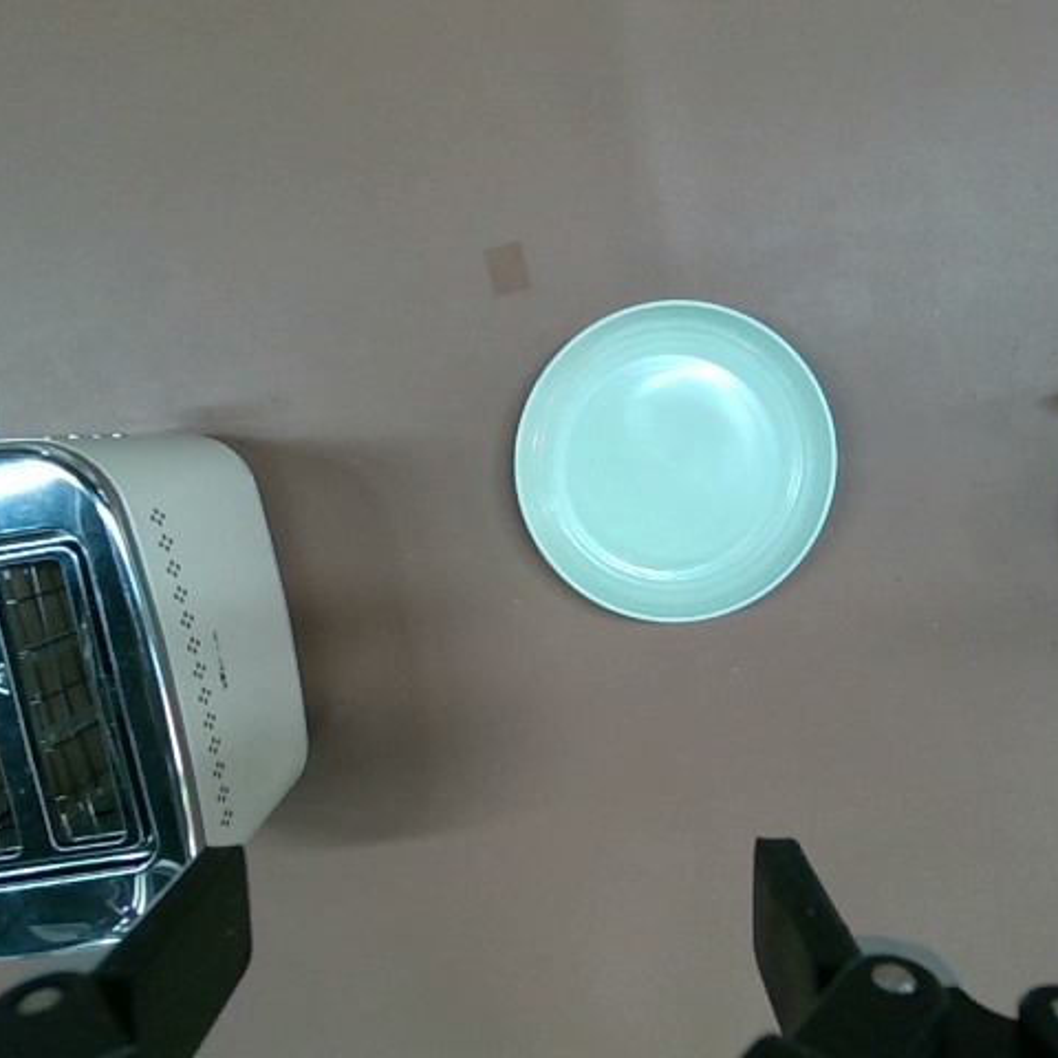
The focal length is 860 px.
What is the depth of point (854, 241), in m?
0.531
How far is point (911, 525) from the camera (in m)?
0.555
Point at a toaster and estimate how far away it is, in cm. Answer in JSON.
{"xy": [76, 695], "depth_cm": 41.9}
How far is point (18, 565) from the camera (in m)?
0.385
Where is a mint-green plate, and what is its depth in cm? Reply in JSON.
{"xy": [677, 441], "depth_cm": 54.3}
